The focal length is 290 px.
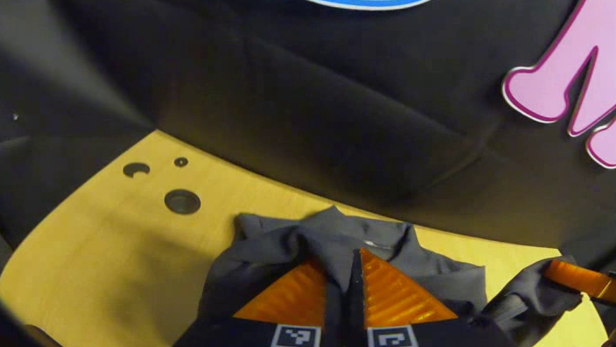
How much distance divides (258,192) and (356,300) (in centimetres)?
38.9

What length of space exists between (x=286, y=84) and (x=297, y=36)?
68mm

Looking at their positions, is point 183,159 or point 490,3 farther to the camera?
point 183,159

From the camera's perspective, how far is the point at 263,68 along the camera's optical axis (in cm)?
29.4

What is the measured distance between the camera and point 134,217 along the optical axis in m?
0.340

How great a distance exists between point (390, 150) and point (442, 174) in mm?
92

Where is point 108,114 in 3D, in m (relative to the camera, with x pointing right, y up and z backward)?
(-0.378, 0.101, -0.416)

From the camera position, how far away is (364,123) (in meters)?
0.325

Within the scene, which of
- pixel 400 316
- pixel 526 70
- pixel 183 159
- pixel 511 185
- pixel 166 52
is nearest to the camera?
pixel 400 316

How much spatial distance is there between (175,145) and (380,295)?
496mm

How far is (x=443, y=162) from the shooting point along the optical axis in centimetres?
34.6

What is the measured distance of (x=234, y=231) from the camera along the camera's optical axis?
392 mm

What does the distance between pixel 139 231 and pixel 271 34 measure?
326mm

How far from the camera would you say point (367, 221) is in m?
0.475

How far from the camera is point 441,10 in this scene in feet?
0.651

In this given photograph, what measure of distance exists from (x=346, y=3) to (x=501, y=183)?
35.8 centimetres

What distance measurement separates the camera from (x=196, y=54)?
11.59 inches

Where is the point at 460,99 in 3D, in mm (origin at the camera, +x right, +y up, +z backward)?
(169, 90, -268)

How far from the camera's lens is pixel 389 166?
1.237ft

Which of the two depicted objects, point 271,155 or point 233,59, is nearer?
point 233,59

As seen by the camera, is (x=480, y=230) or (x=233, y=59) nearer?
(x=233, y=59)

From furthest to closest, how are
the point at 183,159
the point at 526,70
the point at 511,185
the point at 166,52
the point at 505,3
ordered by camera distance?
the point at 183,159, the point at 511,185, the point at 166,52, the point at 526,70, the point at 505,3

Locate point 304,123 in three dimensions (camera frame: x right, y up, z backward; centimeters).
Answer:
(-0.5, 7.0, -34.8)
